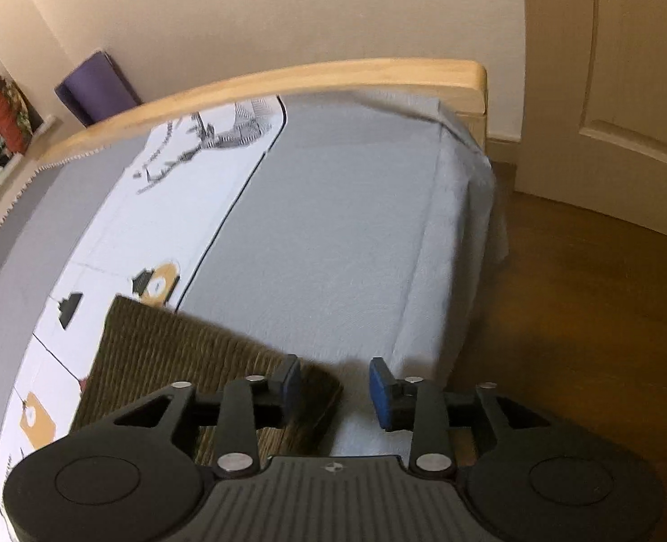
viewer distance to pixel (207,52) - 767 mm
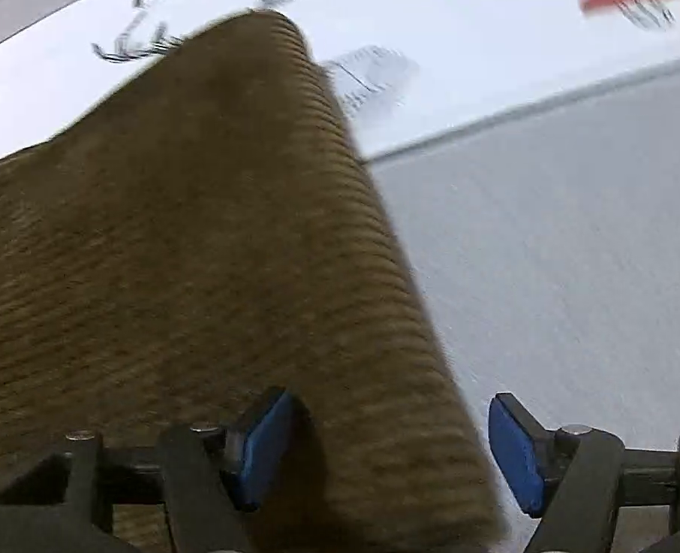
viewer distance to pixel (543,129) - 258 mm
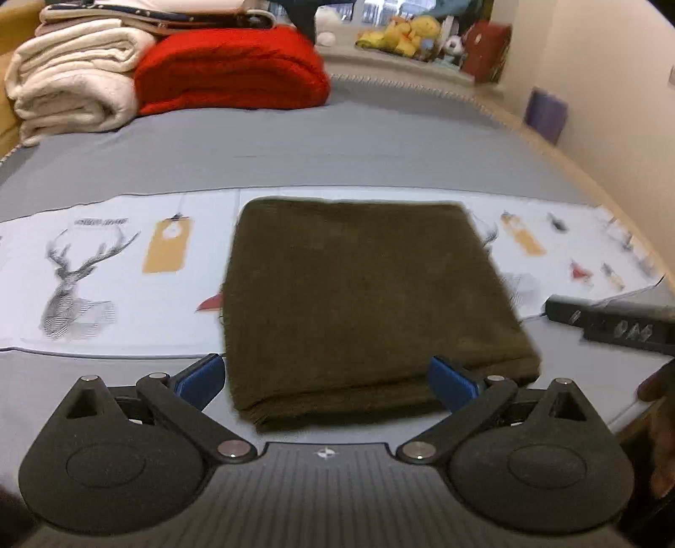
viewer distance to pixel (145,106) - 710 mm
